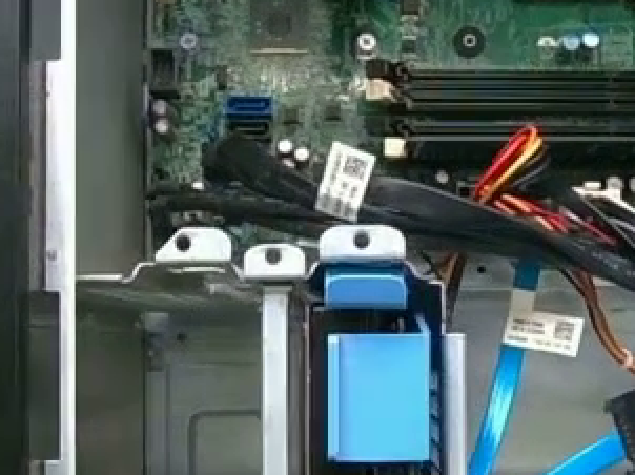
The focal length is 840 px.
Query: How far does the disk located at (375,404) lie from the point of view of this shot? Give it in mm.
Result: 168 mm.
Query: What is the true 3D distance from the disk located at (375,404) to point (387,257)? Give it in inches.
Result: Approximately 1.2 in.
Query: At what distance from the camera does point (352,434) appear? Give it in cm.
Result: The camera is 16.7 cm from point (352,434).
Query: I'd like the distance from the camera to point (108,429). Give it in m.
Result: Point (108,429) sits about 0.269 m away.
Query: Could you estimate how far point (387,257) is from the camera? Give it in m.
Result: About 0.170 m.
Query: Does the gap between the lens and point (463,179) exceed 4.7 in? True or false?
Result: True
